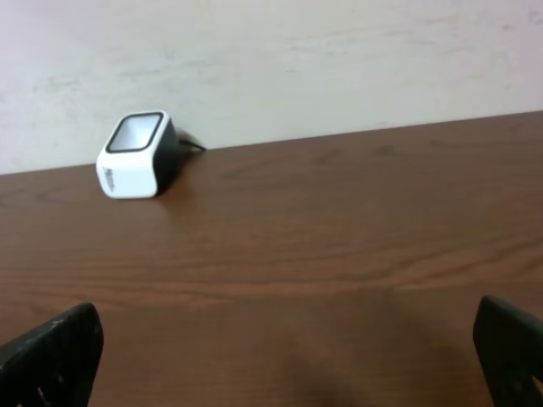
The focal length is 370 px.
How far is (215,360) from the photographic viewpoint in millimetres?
277

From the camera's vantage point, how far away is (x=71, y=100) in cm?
59.5

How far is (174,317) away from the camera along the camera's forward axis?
320 millimetres

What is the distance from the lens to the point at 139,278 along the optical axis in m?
0.372

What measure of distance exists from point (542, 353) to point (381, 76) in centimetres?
52.7

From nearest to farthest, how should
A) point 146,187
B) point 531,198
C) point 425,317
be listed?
point 425,317 < point 531,198 < point 146,187

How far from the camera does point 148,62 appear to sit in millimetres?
554

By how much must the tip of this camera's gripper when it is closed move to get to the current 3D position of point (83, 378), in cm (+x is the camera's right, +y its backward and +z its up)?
(-4.6, 0.9, -0.6)

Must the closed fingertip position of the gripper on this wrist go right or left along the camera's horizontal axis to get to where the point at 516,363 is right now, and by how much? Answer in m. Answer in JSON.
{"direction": "right", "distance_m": 0.052}

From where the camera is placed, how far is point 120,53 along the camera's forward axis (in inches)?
21.66

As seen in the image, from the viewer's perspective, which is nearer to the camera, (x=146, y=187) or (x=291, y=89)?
(x=146, y=187)

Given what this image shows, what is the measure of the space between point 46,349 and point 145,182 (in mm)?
441

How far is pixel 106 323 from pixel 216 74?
383 mm

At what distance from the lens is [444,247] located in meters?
0.338

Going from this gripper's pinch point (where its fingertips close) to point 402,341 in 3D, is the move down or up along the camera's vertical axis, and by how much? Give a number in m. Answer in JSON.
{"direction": "down", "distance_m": 0.066}

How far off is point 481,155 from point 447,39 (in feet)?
0.573

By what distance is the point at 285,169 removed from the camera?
519 mm

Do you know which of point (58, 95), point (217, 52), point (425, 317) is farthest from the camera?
point (58, 95)

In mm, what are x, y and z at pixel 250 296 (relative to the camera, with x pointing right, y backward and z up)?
(-18, -326, -83)

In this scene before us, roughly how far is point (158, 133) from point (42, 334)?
1.508ft

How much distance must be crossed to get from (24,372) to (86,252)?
0.394 m

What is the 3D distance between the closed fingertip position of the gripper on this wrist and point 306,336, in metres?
0.200

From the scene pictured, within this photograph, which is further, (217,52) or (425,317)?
(217,52)

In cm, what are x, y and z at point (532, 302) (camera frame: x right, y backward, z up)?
(19.9, -27.2, -7.5)

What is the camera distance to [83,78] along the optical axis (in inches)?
22.65

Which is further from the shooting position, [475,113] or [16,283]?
[475,113]

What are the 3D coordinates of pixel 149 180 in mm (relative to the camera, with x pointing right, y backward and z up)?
(-161, -491, 31)
